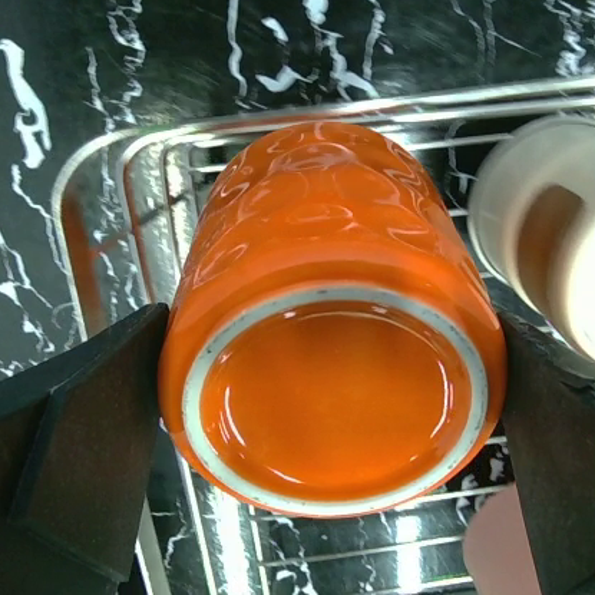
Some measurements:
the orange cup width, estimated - 7.4 centimeters
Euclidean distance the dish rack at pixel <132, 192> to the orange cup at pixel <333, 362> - 16.9 centimeters
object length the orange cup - 10.3 centimeters
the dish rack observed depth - 25.1 centimeters
